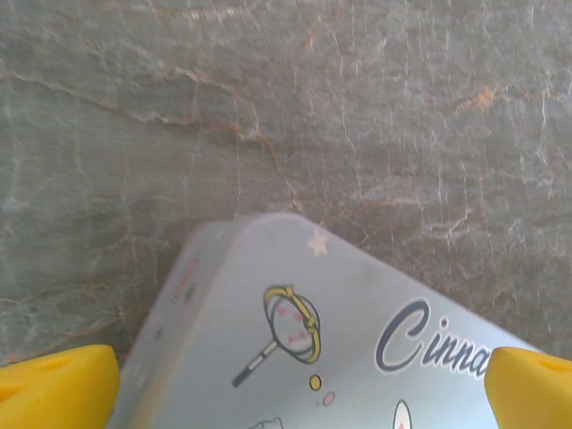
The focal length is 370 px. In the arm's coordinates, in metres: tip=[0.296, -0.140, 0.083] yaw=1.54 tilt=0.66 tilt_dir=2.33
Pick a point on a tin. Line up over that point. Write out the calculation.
Tin: at (310, 340)
Where the gripper would land: (301, 363)
Offset right in the picture ≈ 0.001 m
Offset up in the picture ≈ 0.007 m
Picture right, in the arm's axes = (cos(yaw), sin(yaw)) = (cos(1.54), sin(1.54)) = (0.031, 1.000)
Picture up, in the arm's axes = (-sin(yaw), cos(yaw)) = (-1.000, 0.031)
Move = offset right × picture right + offset up × picture up = 0.001 × (0.031, 1.000) + 0.007 × (-1.000, 0.031) = (-0.007, 0.001) m
Target = tip + move = (0.296, -0.140) + (-0.007, 0.001) = (0.289, -0.139) m
Length of the move = √((-0.007)² + 0.001²) = 0.007 m
Lined up to begin with (within 0.02 m)? 0.007 < 0.02, so yes
